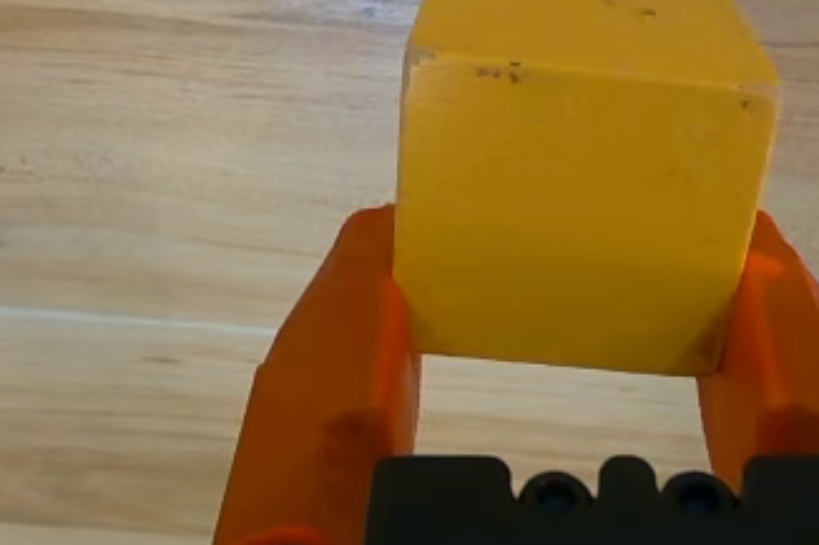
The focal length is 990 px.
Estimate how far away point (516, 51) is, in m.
0.112
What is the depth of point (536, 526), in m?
0.076
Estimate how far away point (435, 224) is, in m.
0.120
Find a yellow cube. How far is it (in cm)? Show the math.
Location: (591, 114)
Edges: (399, 150), (762, 185)
Span in pixels = sqrt((762 - 399)^2 + (185 - 150)^2) = 365 px
True span ≈ 4.3 cm
Distance = focal length * true span / span in pixels = 990 * 4.3 / 365 = 11.7 cm
